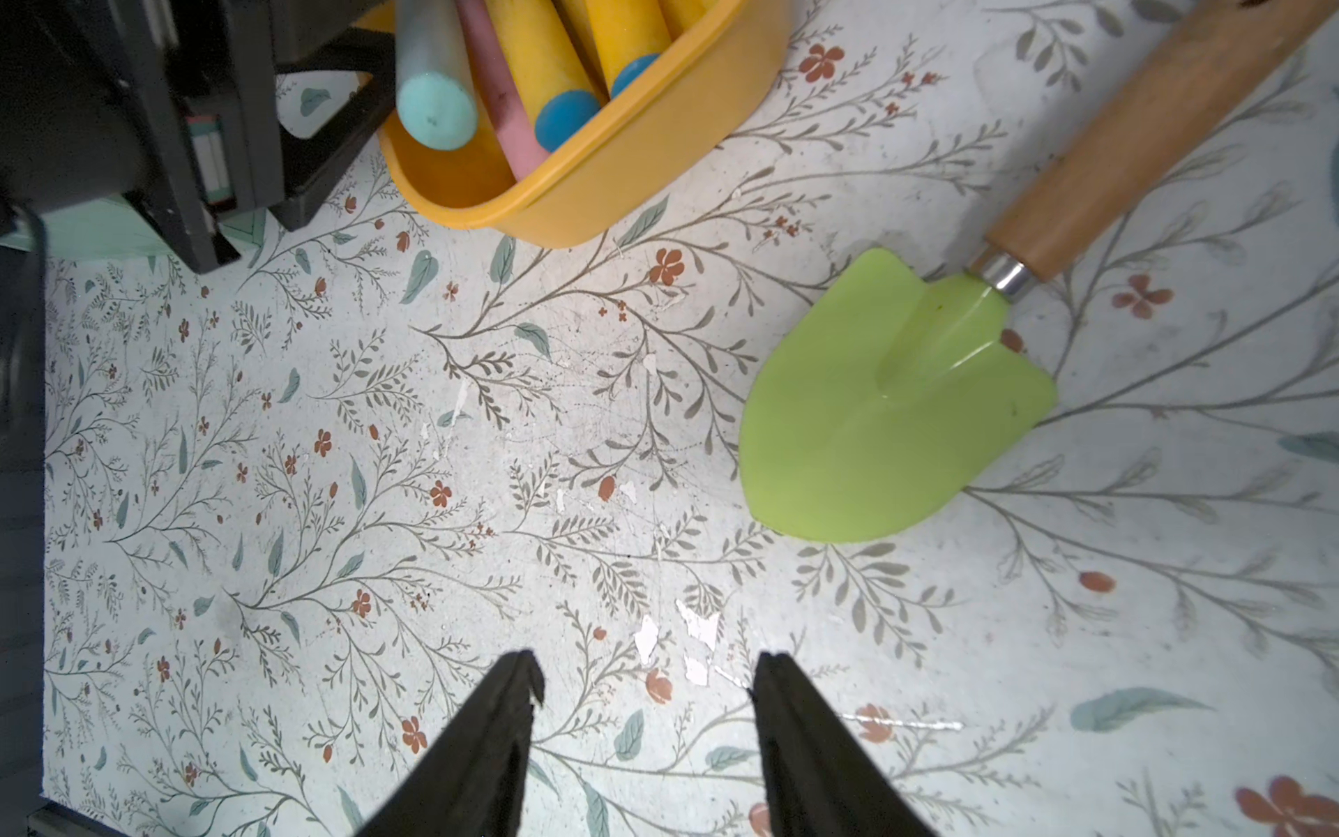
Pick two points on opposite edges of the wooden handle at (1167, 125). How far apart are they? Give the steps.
Real size ≈ 2.3 cm
Opposite edges: (1127, 83), (1192, 150)
Size in pixels = √((1192 − 1127)² + (150 − 83)²) = 93 px
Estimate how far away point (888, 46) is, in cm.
17.2
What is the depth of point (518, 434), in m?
0.236
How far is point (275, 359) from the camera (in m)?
0.325
